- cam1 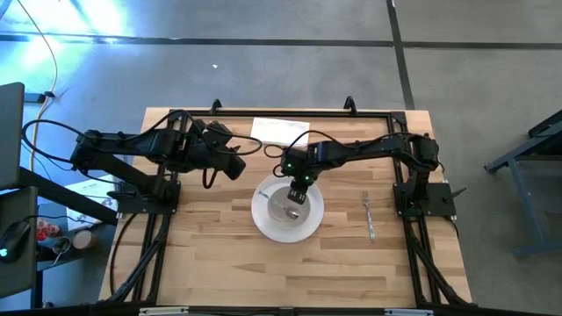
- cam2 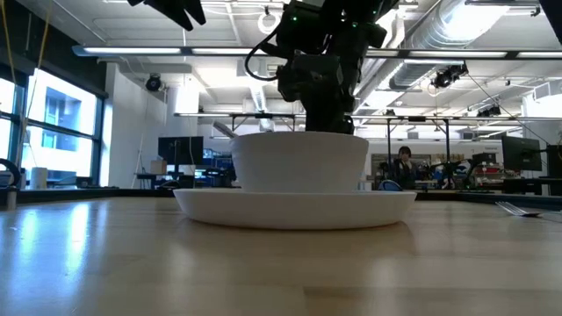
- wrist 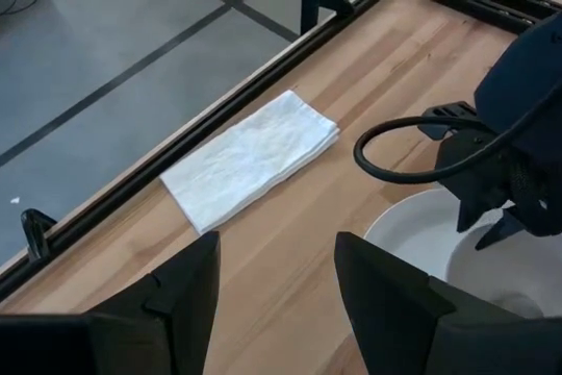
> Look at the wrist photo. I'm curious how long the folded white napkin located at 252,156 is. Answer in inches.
9.4 inches.
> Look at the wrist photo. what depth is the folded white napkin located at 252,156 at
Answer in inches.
18.6 inches.
